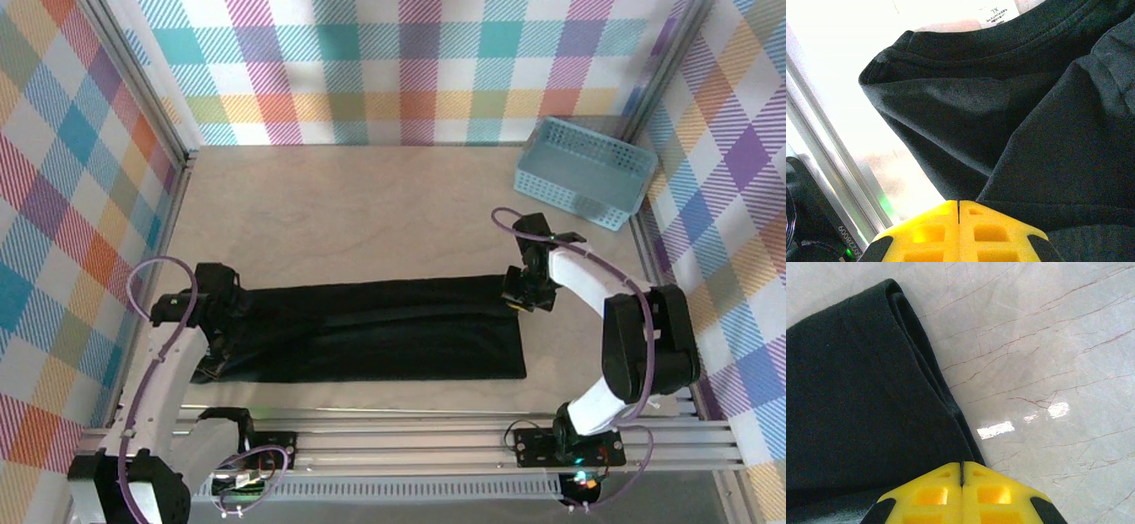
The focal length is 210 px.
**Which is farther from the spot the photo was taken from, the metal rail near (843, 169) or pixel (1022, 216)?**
the metal rail near (843, 169)

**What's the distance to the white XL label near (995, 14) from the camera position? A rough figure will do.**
161 mm

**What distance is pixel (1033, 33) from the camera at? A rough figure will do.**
148 mm

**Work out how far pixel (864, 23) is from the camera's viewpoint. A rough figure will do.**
161 mm

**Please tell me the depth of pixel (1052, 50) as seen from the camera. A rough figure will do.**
151 mm

